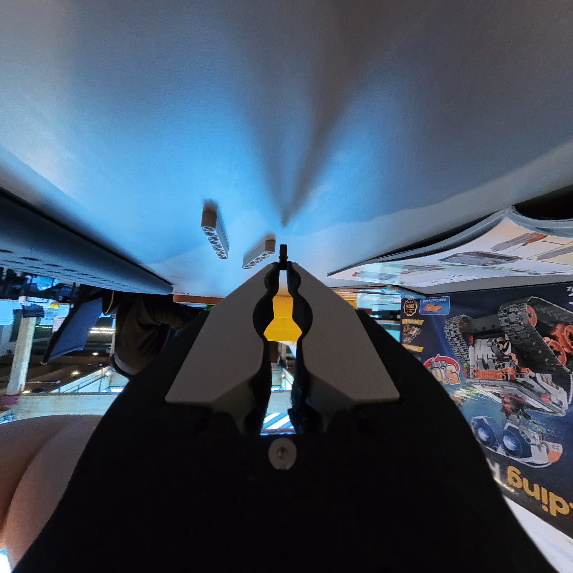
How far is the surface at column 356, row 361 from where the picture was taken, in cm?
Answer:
Roughly 7.5 cm.
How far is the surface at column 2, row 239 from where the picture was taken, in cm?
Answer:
Roughly 12.2 cm.
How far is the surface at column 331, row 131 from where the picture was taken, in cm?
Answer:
Roughly 6.6 cm.
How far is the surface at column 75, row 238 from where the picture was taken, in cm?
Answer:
Roughly 16.3 cm.
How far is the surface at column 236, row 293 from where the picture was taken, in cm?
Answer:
Roughly 10.6 cm.
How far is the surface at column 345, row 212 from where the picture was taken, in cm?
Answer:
Roughly 11.4 cm.
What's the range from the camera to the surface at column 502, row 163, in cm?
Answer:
Roughly 7.4 cm.
